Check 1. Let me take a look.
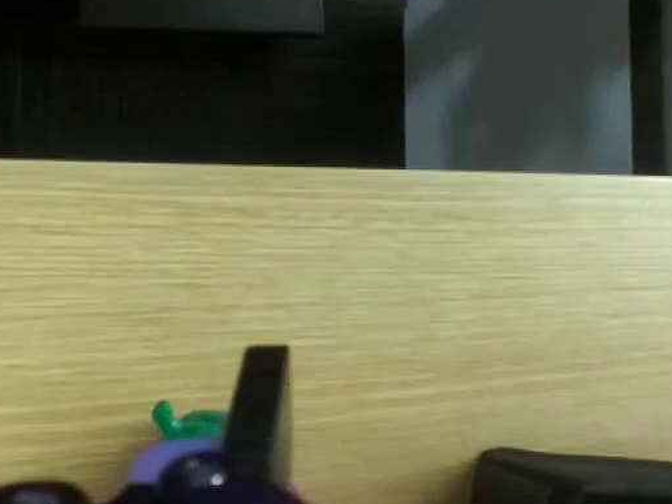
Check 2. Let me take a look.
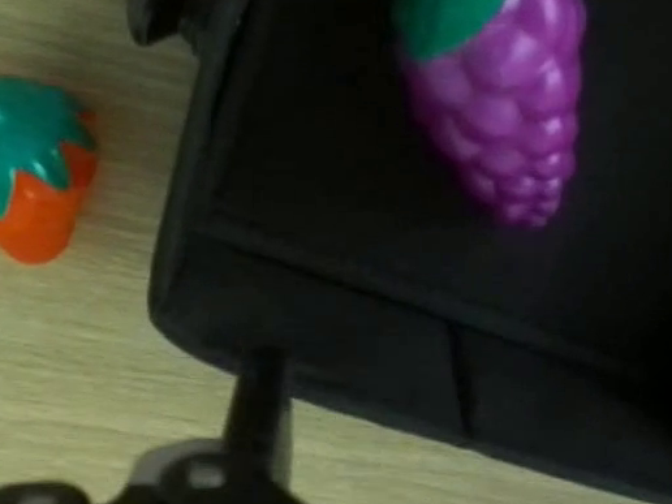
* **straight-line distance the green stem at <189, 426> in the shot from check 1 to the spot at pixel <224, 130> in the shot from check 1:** 0.851 meters
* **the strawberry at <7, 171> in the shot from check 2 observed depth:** 0.225 meters
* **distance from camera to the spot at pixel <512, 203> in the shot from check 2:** 0.227 meters
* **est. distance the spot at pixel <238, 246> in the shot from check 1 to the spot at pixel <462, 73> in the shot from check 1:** 0.706 meters
